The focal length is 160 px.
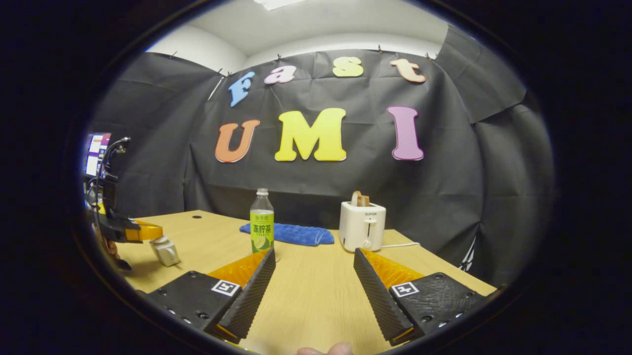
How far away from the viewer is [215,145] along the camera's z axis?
893 mm

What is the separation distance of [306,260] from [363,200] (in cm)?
28.3

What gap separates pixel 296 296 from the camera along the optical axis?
21.6 centimetres

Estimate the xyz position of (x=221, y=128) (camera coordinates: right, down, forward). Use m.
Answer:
(-0.673, -0.417, 0.907)

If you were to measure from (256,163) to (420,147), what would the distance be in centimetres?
79.5

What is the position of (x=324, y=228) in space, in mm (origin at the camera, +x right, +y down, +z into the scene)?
(33, 245, 703)

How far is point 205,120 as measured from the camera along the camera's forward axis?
99.0cm

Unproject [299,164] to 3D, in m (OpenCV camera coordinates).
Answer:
(-0.083, -0.088, 0.740)

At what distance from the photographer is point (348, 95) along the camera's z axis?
73.2 centimetres

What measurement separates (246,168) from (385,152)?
693mm

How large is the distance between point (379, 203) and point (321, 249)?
0.34 m

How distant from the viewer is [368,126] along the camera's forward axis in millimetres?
669

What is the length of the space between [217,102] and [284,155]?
997 millimetres

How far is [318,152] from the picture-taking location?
72.8 cm

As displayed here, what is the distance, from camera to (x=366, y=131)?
671mm

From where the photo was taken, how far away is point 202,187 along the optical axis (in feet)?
2.86

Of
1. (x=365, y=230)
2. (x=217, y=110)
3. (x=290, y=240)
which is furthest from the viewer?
(x=217, y=110)

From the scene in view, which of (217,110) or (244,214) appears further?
(217,110)

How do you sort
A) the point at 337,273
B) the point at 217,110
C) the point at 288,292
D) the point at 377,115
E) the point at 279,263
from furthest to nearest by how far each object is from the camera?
the point at 217,110, the point at 377,115, the point at 279,263, the point at 337,273, the point at 288,292

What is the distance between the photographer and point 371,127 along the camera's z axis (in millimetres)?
663

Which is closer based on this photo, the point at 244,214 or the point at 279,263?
the point at 279,263

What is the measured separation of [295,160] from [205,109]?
1.14 m
